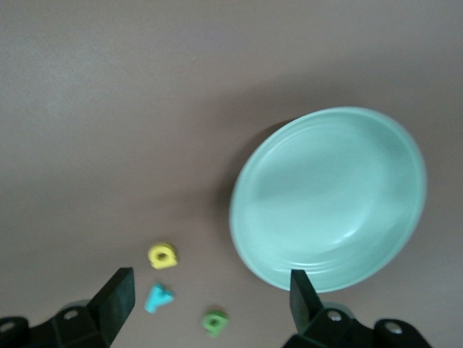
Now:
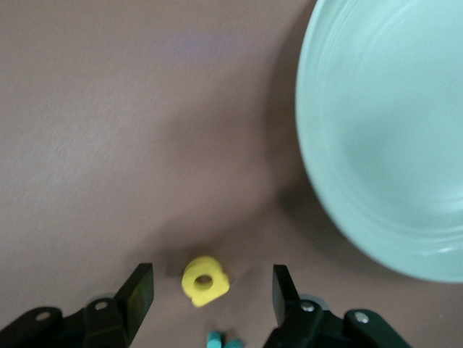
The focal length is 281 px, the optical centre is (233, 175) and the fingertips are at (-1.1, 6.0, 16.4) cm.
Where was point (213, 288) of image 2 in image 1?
[167, 261]
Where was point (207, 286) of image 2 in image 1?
[164, 259]
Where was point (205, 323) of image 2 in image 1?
[155, 278]
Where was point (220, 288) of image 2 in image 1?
[171, 262]
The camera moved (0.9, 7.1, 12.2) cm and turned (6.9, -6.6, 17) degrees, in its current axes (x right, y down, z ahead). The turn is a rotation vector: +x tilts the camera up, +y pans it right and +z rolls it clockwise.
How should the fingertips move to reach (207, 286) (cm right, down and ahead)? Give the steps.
Same point in image 1: (164, 259)
Lens distortion: small
With the camera's turn undone = (164, 259) rotated by (-6.9, 6.6, -17) degrees = (228, 308)
Parallax in y = 308 - 286 = 22 px
Pixels from centre = 308 - 175 = 133 px
Depth = (focal length * move down - pixels from centre * move ahead) / parallax = (281 * 7.1 - 133 * 12.2) / 22 = (1995.1 - 1622.6) / 22 = 372.5 / 22 = 16.9 cm
Right of the camera = (x - centre x) * depth / focal length = (207 - 233) * 16.9 / 281 = -1.6 cm
Down from the camera = (y - centre y) * depth / focal length = (286 - 175) * 16.9 / 281 = 6.7 cm
From the fingertips = (right, down, depth) - fingertips = (-1.6, 6.7, 16.9) - (-1.1, 6.0, 16.4) = (-0.5, 0.7, 0.5) cm
Between the fingers? maybe
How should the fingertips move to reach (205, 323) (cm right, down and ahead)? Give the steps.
Same point in image 1: (155, 278)
Lens distortion: small, but the point shifts too little to triangulate reliably
Depth ≈ 17.8 cm
Right of the camera = (x - centre x) * depth / focal length = (205 - 233) * 17.8 / 281 = -1.8 cm
Down from the camera = (y - centre y) * depth / focal length = (323 - 175) * 17.8 / 281 = 9.4 cm
From the fingertips = (right, down, depth) - fingertips = (-1.8, 9.4, 17.8) - (-1.1, 6.0, 16.4) = (-0.7, 3.4, 1.4) cm
Between the fingers? no
